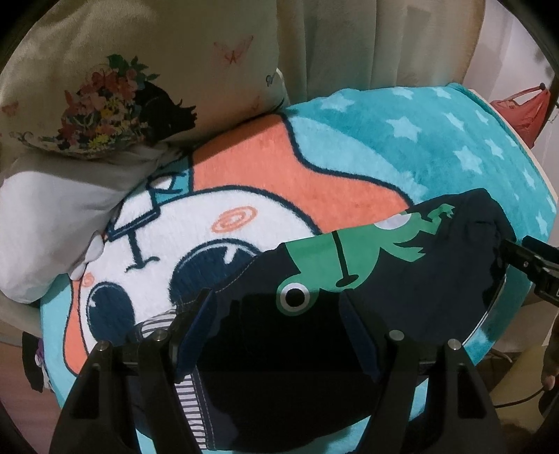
Q: In this image, which is closer: the spot at pixel column 361, row 272 or the spot at pixel column 237, row 149?
A: The spot at pixel column 361, row 272.
Q: In this image, which is closer: the spot at pixel column 427, row 324 or the spot at pixel column 219, row 123?
A: The spot at pixel column 427, row 324.
Q: In this image, which is closer: the spot at pixel column 290, row 272 or the spot at pixel column 232, row 185?
A: The spot at pixel column 290, row 272.
Q: What is the depth value of the spot at pixel column 127, row 323?
A: ~0.180 metres.
Q: Distance of the spot at pixel column 219, row 123 relative to the spot at pixel column 237, row 149?
A: ~0.045 metres.
